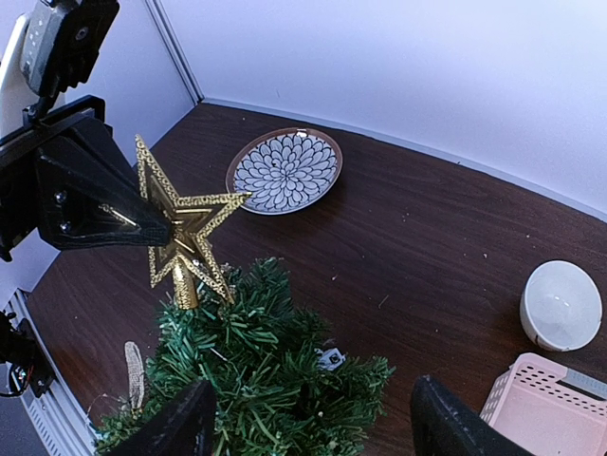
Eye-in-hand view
For the fingers to point straight at the star at pixel 186,258, how much horizontal and vertical travel is needed?
(A) right by 6cm; up by 1cm (B) left by 6cm; up by 1cm
Answer:
(B) left by 6cm; up by 1cm
How far does the hand have to reach forward to get level with the white bowl at pixel 561,308?
(A) 19cm (B) 47cm (C) 30cm (D) 74cm
Answer:
(A) 19cm
How far must you still advance to be level with the star at pixel 186,258?
(A) 29cm (B) 4cm (C) 7cm (D) 15cm
Answer:
(C) 7cm
Does the white bowl at pixel 561,308 appear on the left or right relative to the tool tip?
(A) left (B) right
Answer:
(B) right
